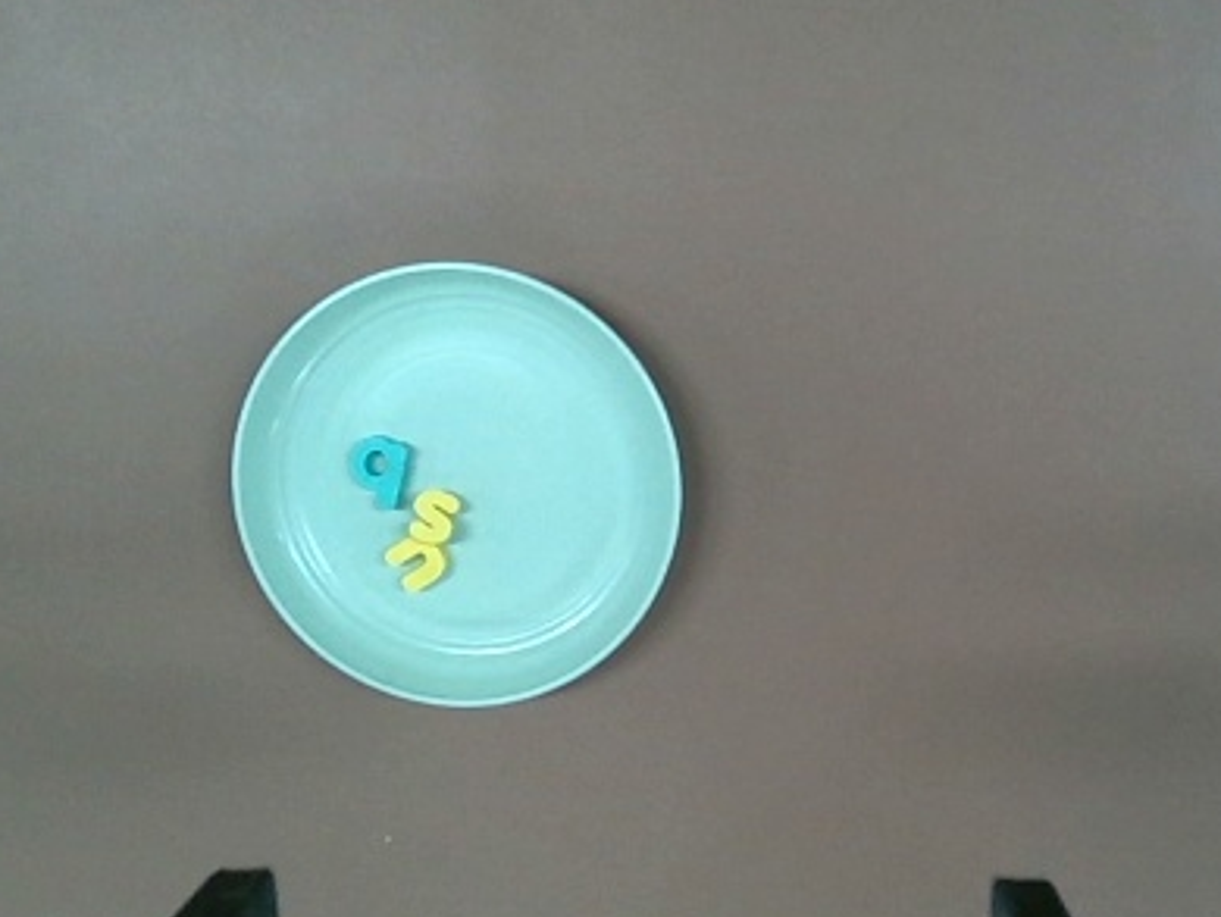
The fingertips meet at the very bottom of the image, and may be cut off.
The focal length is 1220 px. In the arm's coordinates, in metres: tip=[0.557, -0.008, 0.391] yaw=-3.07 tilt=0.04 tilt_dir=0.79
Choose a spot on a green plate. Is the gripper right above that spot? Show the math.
Green plate: pixel (533, 399)
Going straight down, the gripper lands at: (720, 471)
Offset right in the picture: about -0.084 m
Offset up in the picture: about 0.035 m
Picture right, in the arm's axes = (cos(yaw), sin(yaw)) = (cos(-3.07), sin(-3.07)) = (-0.997, -0.072)
Picture up, in the arm's axes = (-sin(yaw), cos(yaw)) = (0.072, -0.997)
Move = offset right * picture right + offset up * picture up = -0.084 * (-0.997, -0.072) + 0.035 * (0.072, -0.997) = (0.086, -0.029) m
New position = tip + move = (0.557, -0.008) + (0.086, -0.029) = (0.643, -0.037) m
Length of the move = sqrt(0.086^2 + (-0.029)^2) = 0.091 m
Lined up (within 0.02 m)? 0.091 >= 0.02, so no
